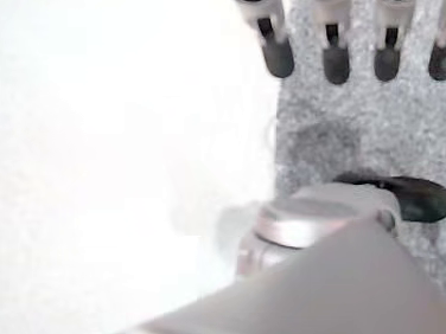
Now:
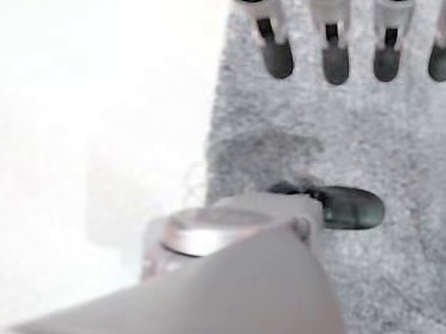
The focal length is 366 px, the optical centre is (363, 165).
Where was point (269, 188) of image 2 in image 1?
[335, 179]
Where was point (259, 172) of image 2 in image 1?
[323, 163]
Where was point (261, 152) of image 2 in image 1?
[325, 143]
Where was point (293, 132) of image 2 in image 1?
[356, 122]
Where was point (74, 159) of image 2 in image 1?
[156, 154]
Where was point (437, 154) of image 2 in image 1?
out of view
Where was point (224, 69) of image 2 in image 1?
hidden
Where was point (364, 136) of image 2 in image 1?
[429, 125]
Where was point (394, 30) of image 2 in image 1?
on the gripper
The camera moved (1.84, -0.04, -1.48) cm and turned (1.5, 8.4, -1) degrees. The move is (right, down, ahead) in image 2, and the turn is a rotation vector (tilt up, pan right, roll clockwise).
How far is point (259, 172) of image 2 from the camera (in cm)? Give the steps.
In image 1: (323, 163)
Lens distortion: small
Without the rotation = (323, 163) rotated by (-1.5, -8.4, 1) degrees = (267, 171)
Shift in x = 267 - 259 = 8 px, too small to triangulate
Estimated depth ≈ 60.3 cm
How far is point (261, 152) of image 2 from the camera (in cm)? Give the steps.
In image 1: (325, 143)
Lens distortion: small
Without the rotation = (325, 143) rotated by (-1.5, -8.4, 1) degrees = (270, 151)
Shift in x = 270 - 261 = 9 px, too small to triangulate
Estimated depth ≈ 60.4 cm
